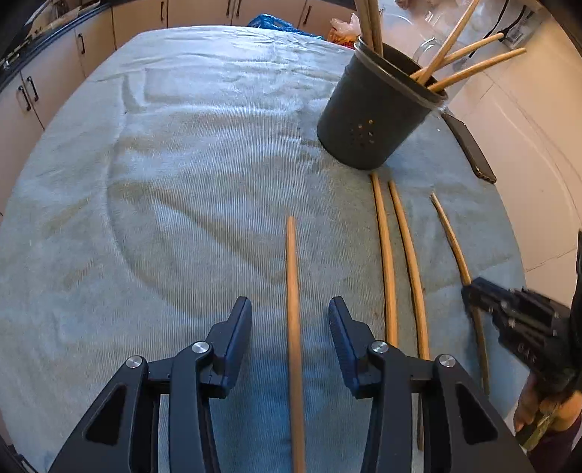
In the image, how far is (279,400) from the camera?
0.107 meters

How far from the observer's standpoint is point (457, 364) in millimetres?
59

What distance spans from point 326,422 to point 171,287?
12.5 cm

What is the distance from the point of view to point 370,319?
142 millimetres

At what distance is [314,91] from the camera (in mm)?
237

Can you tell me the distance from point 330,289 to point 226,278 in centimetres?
6.5

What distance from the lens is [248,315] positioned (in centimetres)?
11.5

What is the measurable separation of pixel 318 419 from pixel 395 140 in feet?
0.688

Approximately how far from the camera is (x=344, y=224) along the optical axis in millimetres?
167

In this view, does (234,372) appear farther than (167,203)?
No

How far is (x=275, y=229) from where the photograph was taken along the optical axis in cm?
15.1

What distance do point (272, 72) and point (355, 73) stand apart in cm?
15.7

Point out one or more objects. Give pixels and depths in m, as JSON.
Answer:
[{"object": "phone", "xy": [469, 147], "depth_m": 0.309}, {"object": "pale green towel", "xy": [180, 181], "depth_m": 0.147}, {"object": "dark grey utensil holder", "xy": [375, 117], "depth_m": 0.145}]

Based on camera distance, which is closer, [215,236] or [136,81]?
[215,236]

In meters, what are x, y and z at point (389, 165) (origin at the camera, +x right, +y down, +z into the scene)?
(0.100, -0.073, 0.213)

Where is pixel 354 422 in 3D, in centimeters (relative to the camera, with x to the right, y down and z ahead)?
(4.1, 12.0, 10.9)

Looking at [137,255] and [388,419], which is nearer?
[388,419]

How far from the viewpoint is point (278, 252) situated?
14.5cm
